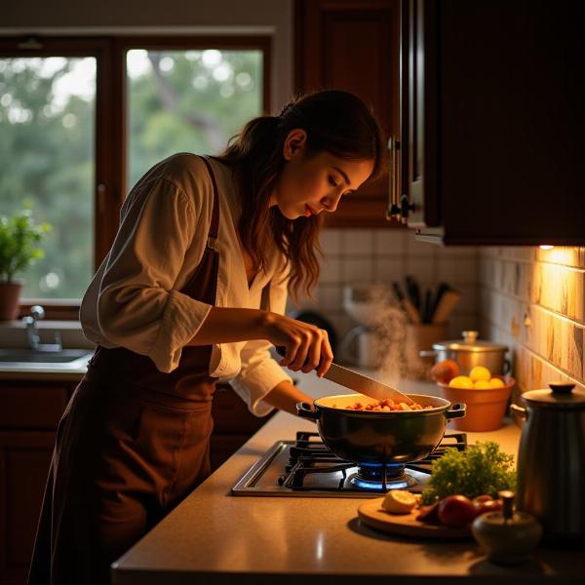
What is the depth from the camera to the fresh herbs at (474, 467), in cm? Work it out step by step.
Edges: (425, 486), (515, 479)
True size across the line of sight ≈ 14.0 cm
Apparent size = √((515 - 425)² + (486 - 479)²) = 90 px
Focal length ≈ 920 px
Depth = focal length × true size / apparent size = 920 × 14.0 / 90 = 143.1 cm
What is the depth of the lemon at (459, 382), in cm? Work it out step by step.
Edges: (448, 383), (473, 385)
True size across the line of sight ≈ 6.1 cm
Apparent size = √((473 - 448)² + (385 - 383)²) = 25 px
Depth = focal length × true size / apparent size = 920 × 6.1 / 25 = 224.5 cm
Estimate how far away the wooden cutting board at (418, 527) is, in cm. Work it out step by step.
Edges: (359, 505), (472, 537)
True size across the line of sight ≈ 17.2 cm
Apparent size = √((472 - 359)² + (537 - 505)²) = 117 px
Depth = focal length × true size / apparent size = 920 × 17.2 / 117 = 135.2 cm
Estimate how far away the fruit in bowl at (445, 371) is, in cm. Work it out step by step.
Edges: (430, 371), (459, 371)
True size across the line of sight ≈ 7.5 cm
Apparent size = 459 - 430 = 29 px
Depth = focal length × true size / apparent size = 920 × 7.5 / 29 = 237.9 cm
